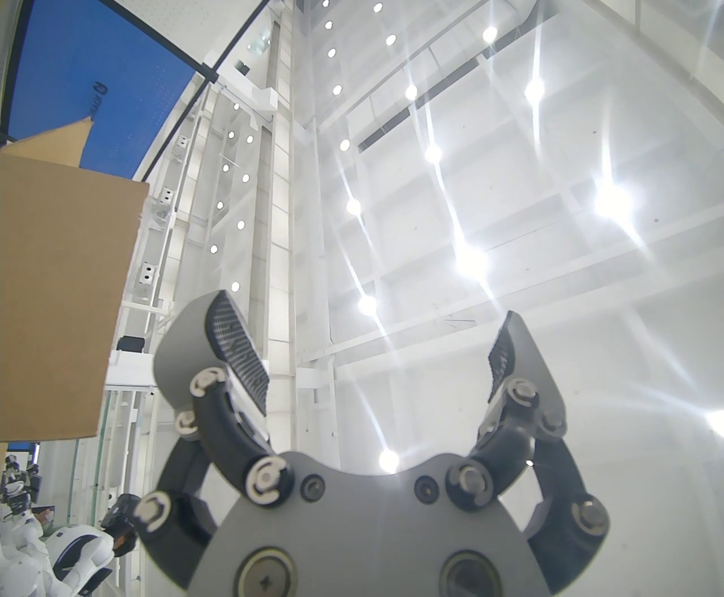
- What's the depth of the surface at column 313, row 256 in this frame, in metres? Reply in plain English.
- Measured from the camera, the surface at column 313, row 256 is 8.65 meters away.
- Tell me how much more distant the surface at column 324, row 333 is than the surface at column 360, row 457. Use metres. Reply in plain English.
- In this image, the surface at column 324, row 333 is behind the surface at column 360, row 457 by roughly 1.10 meters.
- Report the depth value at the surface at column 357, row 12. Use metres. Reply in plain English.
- The surface at column 357, row 12 has a depth from the camera of 9.11 meters.
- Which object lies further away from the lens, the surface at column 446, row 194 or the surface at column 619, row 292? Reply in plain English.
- Comparing how far the surface at column 446, row 194 and the surface at column 619, row 292 are from the camera, the farther is the surface at column 446, row 194.
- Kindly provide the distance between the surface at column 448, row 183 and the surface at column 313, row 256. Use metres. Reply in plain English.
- The surface at column 448, row 183 and the surface at column 313, row 256 are 4.51 meters apart.
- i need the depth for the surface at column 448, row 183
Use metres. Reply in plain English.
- The camera's distance to the surface at column 448, row 183 comes out to 6.79 meters.
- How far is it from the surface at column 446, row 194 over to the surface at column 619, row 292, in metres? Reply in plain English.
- The surface at column 619, row 292 lies at a distance from the surface at column 446, row 194 of about 4.18 meters.
